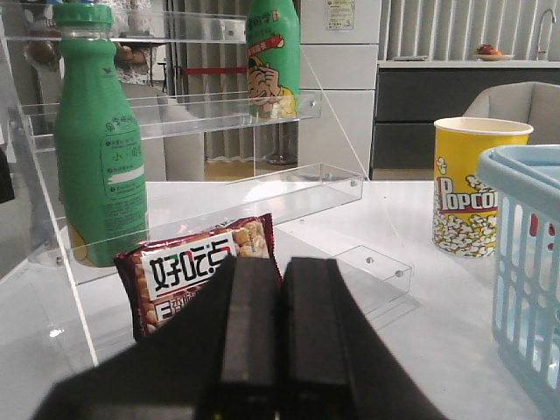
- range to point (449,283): 53.1 cm
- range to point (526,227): 32.9 cm
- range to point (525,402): 35.1 cm
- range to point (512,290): 36.9 cm
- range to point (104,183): 33.9 cm
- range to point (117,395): 6.1 cm
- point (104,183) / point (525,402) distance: 38.2 cm
